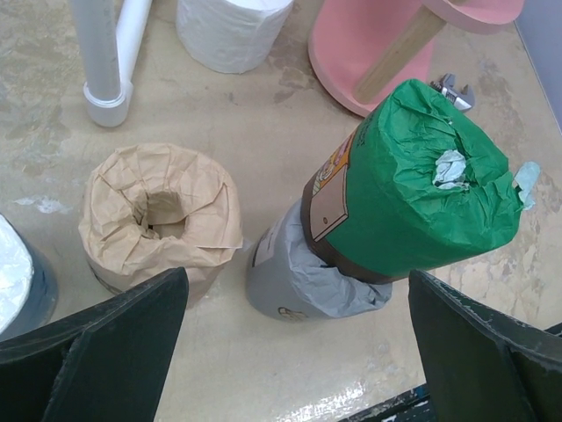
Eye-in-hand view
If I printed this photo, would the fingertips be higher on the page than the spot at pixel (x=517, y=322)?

Yes.

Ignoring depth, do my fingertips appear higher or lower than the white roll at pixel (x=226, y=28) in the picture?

In the picture, the fingertips appear lower than the white roll at pixel (x=226, y=28).

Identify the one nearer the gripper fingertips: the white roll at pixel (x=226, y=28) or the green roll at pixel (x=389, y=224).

The answer is the green roll.

